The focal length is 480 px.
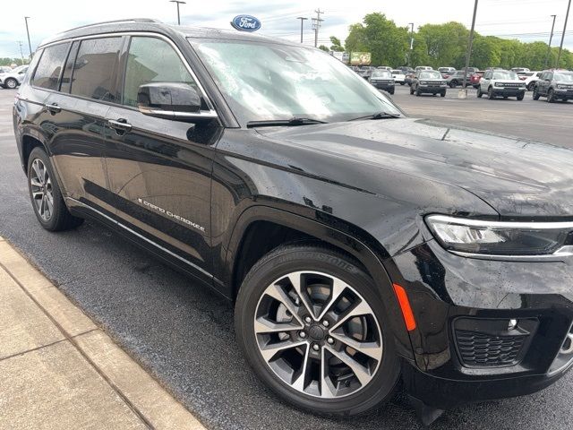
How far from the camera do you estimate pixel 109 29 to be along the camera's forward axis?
11.6 feet

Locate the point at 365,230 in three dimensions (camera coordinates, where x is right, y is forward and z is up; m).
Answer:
(0.30, 1.83, -0.06)

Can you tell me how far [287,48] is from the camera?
3.29 meters

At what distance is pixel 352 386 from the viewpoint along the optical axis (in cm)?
213

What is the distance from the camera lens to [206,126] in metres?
2.54

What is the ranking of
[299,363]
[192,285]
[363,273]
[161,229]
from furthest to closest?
[192,285] → [161,229] → [299,363] → [363,273]

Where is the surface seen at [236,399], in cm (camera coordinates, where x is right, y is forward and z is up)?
(-24, 234, -89)

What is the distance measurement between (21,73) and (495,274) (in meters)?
42.4

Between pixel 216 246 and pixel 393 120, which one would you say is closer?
pixel 216 246

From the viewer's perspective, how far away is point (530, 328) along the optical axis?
1752mm

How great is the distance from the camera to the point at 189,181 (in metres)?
2.63

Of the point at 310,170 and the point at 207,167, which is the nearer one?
the point at 310,170

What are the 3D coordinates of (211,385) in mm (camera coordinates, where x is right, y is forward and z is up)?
(-378, 2436, -862)

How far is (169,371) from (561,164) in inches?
85.8

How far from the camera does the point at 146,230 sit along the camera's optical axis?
3133mm

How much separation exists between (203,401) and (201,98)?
60.4 inches

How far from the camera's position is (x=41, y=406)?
2.22 m

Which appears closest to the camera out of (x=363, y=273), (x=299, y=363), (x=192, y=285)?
(x=363, y=273)

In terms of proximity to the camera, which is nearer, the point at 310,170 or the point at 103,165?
the point at 310,170

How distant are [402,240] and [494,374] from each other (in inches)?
24.1

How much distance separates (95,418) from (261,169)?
1.34 metres

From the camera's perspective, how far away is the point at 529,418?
2.24 m

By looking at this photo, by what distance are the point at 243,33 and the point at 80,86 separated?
4.76ft
